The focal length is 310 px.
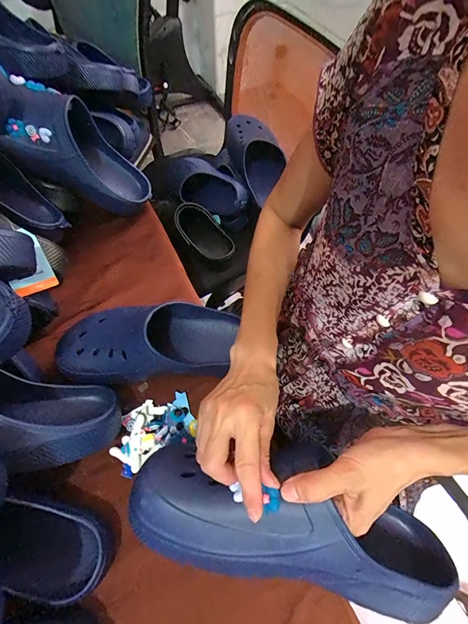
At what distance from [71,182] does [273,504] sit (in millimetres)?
560

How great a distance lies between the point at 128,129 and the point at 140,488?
669mm

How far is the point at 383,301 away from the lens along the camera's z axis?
0.824 ft

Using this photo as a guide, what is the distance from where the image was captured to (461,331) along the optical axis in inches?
8.24

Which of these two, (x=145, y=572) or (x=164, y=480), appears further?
(x=145, y=572)

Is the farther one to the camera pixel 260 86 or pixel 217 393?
pixel 260 86

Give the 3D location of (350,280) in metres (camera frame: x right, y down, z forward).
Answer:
(0.102, -0.028, 0.270)

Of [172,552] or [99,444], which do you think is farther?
[99,444]

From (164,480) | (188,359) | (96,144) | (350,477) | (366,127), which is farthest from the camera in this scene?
(96,144)

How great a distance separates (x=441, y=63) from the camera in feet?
0.62

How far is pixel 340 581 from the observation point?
0.26 meters

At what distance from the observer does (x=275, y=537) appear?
10.02 inches

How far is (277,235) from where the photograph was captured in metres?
0.39

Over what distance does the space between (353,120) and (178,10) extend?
191.8 centimetres

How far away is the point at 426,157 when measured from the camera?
0.20m

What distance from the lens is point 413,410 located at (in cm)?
30.0

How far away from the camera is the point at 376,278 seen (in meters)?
0.25

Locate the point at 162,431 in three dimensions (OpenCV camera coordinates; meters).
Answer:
(-0.089, 0.148, 0.382)

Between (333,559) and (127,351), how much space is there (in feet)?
0.98

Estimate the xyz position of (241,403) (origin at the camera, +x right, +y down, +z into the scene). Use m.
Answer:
(0.007, 0.079, 0.267)

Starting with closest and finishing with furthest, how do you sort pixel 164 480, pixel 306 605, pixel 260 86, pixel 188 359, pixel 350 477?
1. pixel 350 477
2. pixel 164 480
3. pixel 306 605
4. pixel 188 359
5. pixel 260 86

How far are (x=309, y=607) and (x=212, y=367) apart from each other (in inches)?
11.02

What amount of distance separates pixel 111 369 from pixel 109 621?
0.862 feet
